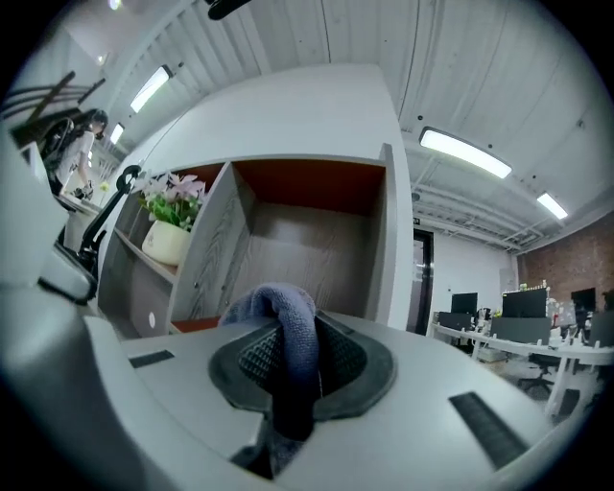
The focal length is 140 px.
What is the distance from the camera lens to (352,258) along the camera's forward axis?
0.260 m

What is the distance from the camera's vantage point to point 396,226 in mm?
134

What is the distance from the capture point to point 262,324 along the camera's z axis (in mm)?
81

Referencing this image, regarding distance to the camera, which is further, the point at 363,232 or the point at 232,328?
the point at 363,232

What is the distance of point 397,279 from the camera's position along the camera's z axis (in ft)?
0.768

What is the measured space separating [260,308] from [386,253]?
0.119 meters

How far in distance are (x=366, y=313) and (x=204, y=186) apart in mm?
359

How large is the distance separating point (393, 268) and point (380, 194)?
4.42 inches

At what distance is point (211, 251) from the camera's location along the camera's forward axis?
0.217 metres

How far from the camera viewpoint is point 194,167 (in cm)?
24.2

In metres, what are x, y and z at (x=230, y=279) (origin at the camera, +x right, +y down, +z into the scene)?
(-0.157, 0.078, 0.272)

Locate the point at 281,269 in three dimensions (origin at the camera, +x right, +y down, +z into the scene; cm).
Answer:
(-5.1, 5.6, 27.9)

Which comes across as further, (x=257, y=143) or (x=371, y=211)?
(x=257, y=143)

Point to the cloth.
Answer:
[281,312]

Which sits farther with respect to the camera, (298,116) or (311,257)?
(298,116)

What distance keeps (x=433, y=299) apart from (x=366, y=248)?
10.680 feet

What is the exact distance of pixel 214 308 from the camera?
0.232 m

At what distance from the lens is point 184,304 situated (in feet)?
0.555
